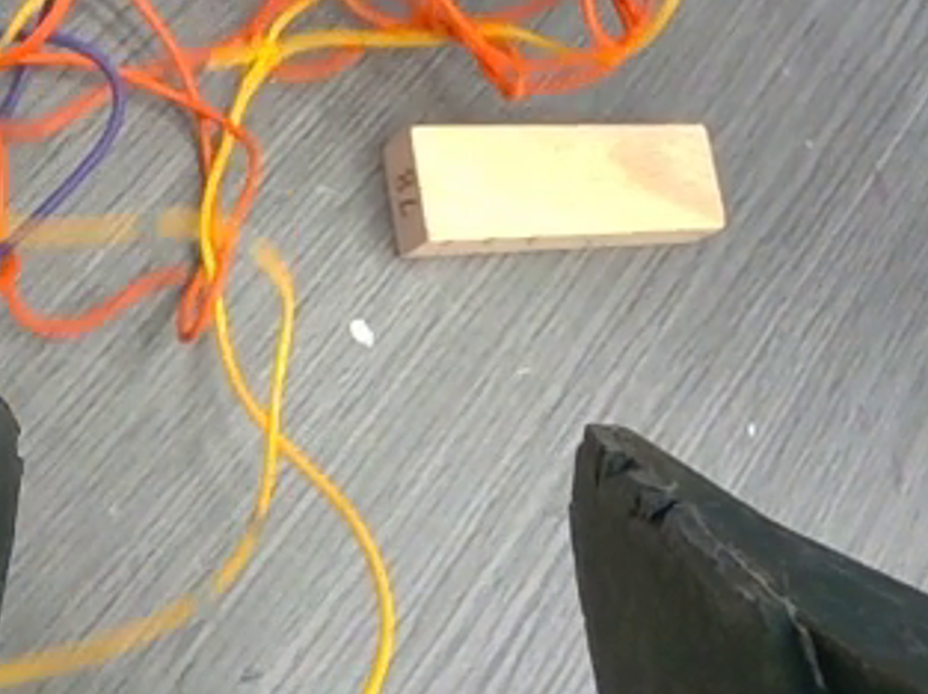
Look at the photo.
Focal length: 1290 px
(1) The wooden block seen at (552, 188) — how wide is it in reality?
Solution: Roughly 2.6 centimetres.
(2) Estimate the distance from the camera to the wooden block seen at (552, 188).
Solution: Roughly 26.8 centimetres.
